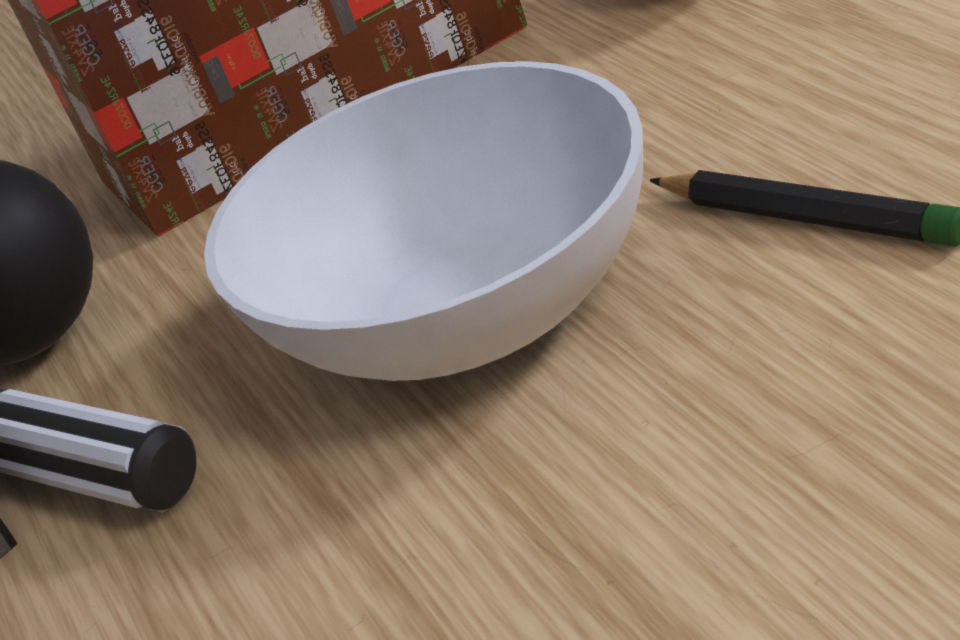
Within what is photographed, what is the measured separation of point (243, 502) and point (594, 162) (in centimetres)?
14.3

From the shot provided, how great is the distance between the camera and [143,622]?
1.252ft

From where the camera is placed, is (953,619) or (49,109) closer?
(953,619)

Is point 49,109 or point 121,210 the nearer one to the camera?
point 121,210

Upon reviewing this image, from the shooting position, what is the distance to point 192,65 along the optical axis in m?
0.518

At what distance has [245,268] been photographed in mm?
441

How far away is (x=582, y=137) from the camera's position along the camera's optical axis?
0.453 metres

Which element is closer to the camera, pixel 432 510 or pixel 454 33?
pixel 432 510

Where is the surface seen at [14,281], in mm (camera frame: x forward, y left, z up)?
(459, 141, 12)

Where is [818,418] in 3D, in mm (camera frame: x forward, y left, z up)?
(369, -83, -24)

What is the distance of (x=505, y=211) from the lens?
471mm

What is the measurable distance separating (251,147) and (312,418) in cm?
14.9

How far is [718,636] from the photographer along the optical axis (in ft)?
1.067

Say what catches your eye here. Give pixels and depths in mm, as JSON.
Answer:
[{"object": "bowl", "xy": [432, 220], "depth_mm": 477}]

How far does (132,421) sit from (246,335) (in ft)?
0.231

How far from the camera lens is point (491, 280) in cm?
44.9

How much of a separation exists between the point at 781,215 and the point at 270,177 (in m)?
0.154

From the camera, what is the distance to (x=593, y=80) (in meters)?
0.441
